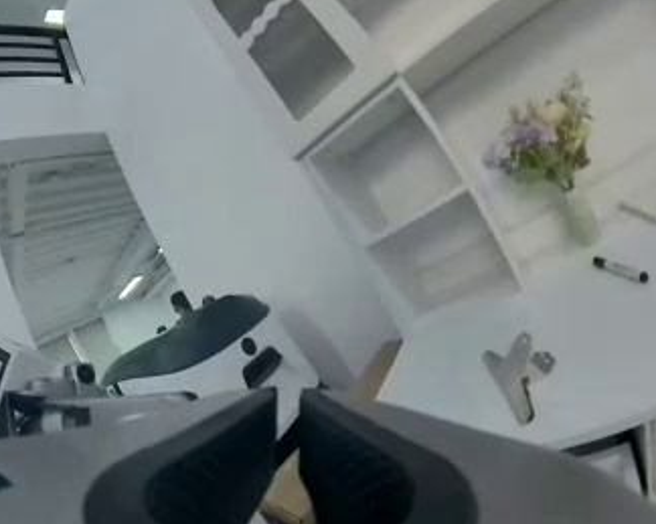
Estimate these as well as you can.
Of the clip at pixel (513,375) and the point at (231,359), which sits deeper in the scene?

the point at (231,359)

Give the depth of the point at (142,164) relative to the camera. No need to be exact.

139 centimeters

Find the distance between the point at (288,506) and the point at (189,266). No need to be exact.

123 centimeters

